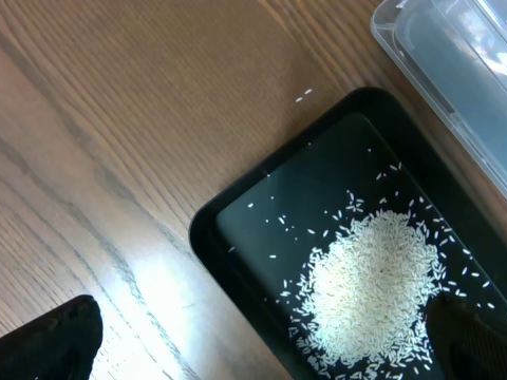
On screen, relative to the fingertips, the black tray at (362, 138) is higher.
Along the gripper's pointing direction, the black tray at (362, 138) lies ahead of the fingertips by 8.2 in.
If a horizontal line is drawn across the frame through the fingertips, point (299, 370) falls below it.
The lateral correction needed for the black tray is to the right.
